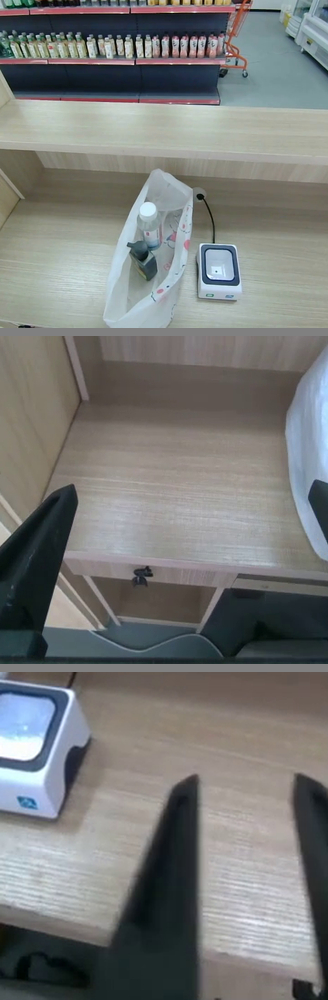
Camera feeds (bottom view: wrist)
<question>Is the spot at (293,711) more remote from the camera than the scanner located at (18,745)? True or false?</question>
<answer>true</answer>
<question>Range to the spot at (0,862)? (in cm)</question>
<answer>40 cm</answer>
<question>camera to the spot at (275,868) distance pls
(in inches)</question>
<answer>15 in</answer>
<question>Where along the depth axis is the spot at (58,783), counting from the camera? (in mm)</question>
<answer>412 mm</answer>
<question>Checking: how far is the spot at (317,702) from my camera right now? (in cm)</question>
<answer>47 cm</answer>
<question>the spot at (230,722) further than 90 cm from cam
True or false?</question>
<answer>false</answer>
